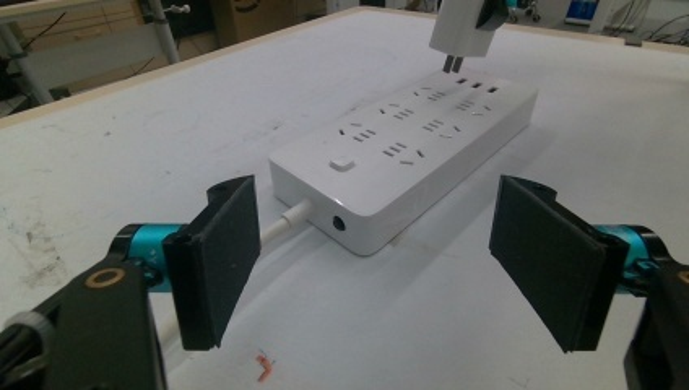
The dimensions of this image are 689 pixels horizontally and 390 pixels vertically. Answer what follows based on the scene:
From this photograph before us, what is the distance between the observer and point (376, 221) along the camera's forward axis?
17.9 centimetres

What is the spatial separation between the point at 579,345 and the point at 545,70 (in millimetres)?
406

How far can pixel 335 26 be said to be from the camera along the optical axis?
0.567m

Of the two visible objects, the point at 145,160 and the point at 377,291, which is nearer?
the point at 377,291

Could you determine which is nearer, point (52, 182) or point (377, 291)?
point (377, 291)

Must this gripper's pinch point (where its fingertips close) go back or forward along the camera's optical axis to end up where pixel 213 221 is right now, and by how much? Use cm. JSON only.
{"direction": "back", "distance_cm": 3.5}

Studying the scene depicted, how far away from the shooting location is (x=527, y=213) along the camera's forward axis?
0.092 meters

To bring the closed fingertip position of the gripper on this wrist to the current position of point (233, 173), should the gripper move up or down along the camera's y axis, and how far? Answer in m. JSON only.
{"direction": "up", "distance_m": 0.024}

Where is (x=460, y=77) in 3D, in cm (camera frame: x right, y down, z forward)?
(10.1, -10.3, 30.7)

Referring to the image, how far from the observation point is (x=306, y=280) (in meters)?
0.181

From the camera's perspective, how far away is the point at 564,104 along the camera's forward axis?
0.328 meters

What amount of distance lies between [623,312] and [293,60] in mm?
407

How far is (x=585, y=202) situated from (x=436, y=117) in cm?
10.9

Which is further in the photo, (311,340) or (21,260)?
(21,260)

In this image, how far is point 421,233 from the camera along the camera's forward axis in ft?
0.670

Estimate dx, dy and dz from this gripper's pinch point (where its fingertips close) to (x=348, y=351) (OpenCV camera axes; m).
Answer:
(-0.008, 0.060, 0.037)

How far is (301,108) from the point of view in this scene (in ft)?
1.106

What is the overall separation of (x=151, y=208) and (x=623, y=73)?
0.478m

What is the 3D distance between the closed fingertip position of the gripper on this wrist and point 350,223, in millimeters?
69

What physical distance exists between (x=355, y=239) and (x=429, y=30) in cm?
46.7

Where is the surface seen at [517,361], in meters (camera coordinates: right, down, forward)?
(0.072, 0.069, 0.145)

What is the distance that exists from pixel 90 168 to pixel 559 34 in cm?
59.4

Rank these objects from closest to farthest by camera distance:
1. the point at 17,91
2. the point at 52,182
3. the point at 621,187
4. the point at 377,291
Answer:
1. the point at 377,291
2. the point at 621,187
3. the point at 52,182
4. the point at 17,91

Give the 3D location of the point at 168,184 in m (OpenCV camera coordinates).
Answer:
(-0.125, -0.008, 0.248)

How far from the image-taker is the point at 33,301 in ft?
0.575

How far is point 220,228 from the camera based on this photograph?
0.081 m

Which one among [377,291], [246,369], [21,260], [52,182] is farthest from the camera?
[52,182]
